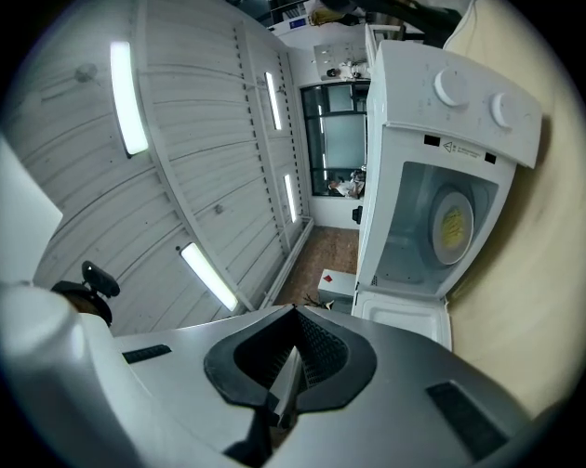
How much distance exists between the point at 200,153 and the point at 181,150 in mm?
273

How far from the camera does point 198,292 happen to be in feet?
5.693

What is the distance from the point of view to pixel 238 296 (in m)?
2.244

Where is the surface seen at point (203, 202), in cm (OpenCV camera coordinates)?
(-125.0, -43.5, 174.7)

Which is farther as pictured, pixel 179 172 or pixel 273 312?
pixel 179 172

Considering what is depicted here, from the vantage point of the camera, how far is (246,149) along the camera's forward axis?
7.620 ft

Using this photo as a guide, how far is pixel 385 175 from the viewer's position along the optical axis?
0.166m

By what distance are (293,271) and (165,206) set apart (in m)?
3.003

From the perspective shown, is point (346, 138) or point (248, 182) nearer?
point (248, 182)

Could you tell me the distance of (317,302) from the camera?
2872 millimetres

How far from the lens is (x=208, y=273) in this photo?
1.509 m

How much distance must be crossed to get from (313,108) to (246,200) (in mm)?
3303

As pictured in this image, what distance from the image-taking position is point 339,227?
4354mm

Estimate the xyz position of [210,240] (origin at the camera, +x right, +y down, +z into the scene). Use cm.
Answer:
(-120.6, 8.7, 189.1)

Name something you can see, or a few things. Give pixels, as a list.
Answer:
- plate (451, 224)

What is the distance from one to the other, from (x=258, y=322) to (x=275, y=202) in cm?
326.1

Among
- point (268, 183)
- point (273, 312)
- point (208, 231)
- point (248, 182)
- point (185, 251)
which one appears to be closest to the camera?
point (273, 312)

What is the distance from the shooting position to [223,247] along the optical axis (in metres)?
2.120
